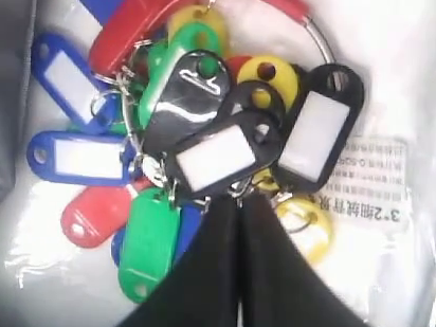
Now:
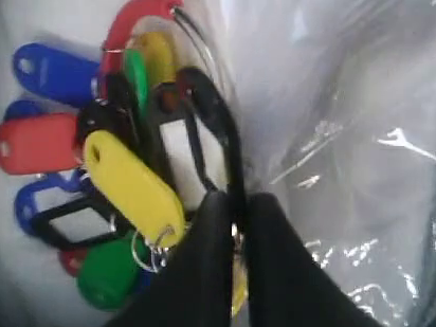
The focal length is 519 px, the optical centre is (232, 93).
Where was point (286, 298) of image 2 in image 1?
on the gripper
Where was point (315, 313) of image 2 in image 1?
on the gripper
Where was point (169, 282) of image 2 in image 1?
on the gripper
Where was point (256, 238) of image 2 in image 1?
on the gripper
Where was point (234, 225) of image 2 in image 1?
on the gripper
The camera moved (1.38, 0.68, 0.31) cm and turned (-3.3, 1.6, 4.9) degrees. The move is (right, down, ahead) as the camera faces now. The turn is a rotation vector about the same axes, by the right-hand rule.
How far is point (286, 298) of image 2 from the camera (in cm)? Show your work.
In image 1: it moves with the camera, so can't triangulate
Depth ≈ 7.5 cm
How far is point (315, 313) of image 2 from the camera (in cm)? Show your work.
In image 1: it moves with the camera, so can't triangulate
Depth ≈ 7.2 cm
